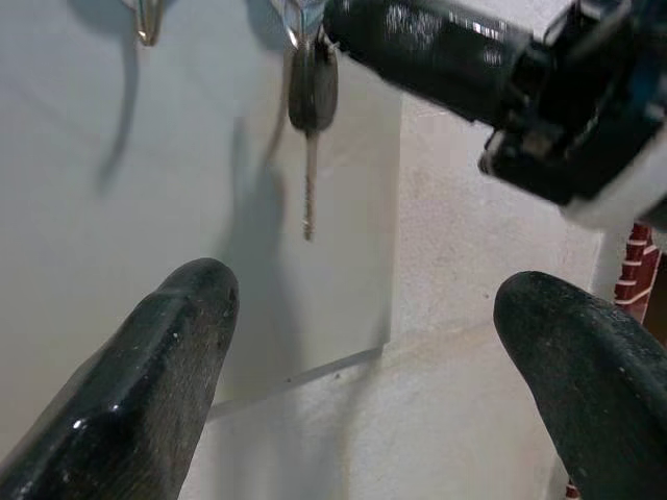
- Distance from camera: which is greater, pixel [217, 190] or pixel [367, 479]? Answer in JSON.
- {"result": "pixel [367, 479]"}
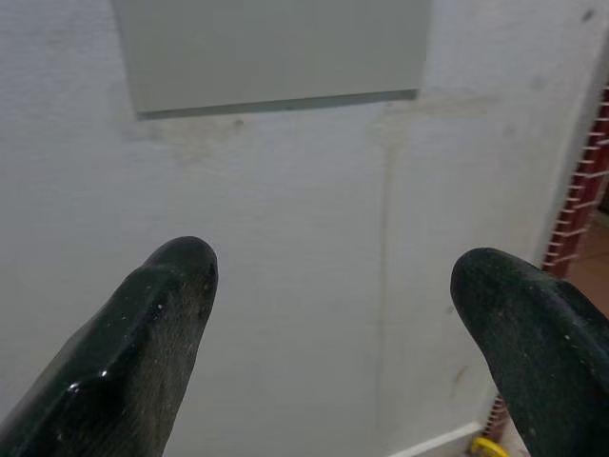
- Distance from camera: which is greater, pixel [9, 329] or pixel [538, 404]? Answer in JSON.
- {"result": "pixel [9, 329]"}
